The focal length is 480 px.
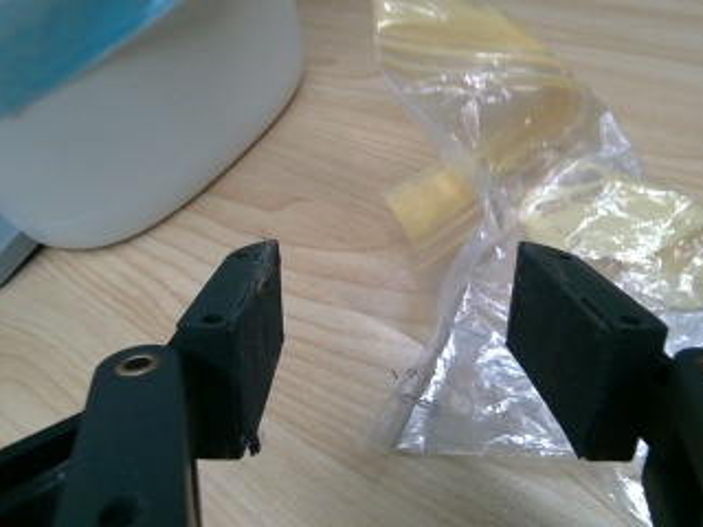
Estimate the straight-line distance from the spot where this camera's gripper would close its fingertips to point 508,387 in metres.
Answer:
0.064

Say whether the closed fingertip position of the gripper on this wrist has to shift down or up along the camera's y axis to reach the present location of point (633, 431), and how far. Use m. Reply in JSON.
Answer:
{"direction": "down", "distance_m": 0.020}

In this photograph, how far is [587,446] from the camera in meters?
0.075

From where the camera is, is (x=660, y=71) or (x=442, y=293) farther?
(x=660, y=71)

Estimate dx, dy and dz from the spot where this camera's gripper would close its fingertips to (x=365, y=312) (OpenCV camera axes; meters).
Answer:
(-0.005, 0.012, 0.062)

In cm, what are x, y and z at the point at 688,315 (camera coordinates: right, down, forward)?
(11.0, 1.7, 15.3)

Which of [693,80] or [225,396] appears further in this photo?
[693,80]

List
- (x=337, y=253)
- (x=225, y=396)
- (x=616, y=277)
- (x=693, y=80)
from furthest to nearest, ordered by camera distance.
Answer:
1. (x=693, y=80)
2. (x=337, y=253)
3. (x=616, y=277)
4. (x=225, y=396)

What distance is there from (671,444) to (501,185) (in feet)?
0.452

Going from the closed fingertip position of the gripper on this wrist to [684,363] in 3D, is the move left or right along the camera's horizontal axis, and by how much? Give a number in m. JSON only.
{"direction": "right", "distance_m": 0.036}

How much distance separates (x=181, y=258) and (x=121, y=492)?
16.5 cm

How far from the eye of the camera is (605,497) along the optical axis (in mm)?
129

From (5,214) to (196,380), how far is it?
6.70 inches

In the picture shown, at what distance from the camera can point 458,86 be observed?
16.9 cm

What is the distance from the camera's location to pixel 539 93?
180 mm

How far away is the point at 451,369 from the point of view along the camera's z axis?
0.513 ft

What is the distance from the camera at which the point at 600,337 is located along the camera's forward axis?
0.071 m

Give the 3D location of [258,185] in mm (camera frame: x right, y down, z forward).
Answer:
(-43, -36, 222)

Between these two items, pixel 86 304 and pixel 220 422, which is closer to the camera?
pixel 220 422

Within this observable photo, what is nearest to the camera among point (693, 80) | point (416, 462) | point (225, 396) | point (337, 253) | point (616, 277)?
point (225, 396)

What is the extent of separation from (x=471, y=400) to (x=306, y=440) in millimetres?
53

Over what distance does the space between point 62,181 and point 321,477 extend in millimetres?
140

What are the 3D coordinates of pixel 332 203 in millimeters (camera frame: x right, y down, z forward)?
(-8, -26, 209)

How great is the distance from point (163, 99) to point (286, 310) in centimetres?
9.3

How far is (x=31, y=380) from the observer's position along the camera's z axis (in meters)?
0.179

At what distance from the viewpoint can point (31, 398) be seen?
17.5 centimetres

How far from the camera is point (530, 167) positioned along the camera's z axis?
0.195 m
